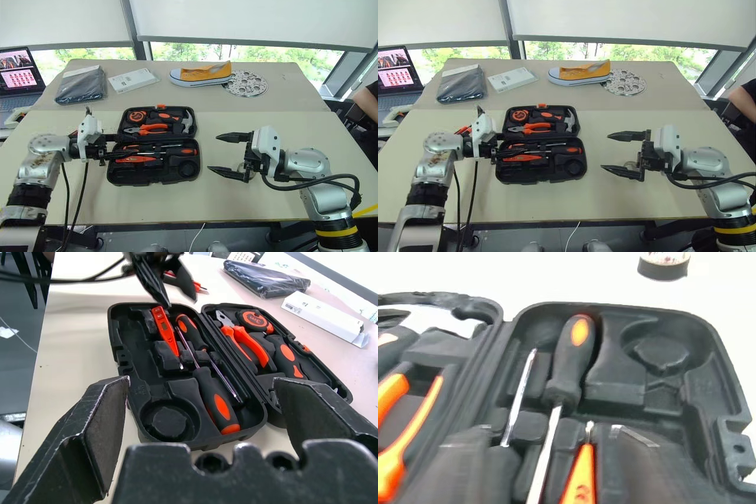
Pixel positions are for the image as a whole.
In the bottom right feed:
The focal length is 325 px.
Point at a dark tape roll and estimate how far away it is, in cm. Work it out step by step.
Pixel: (664, 262)
Opposite edges: (640, 258), (687, 268)
Size in pixels = sqrt((687 - 640)^2 + (268 - 258)^2) = 48 px
Actual size ≈ 4.7 cm
Depth = focal length * actual size / size in pixels = 325 * 4.7 / 48 = 31.8 cm
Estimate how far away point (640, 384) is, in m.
0.189
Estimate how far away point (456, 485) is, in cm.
7.6
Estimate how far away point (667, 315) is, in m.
0.229
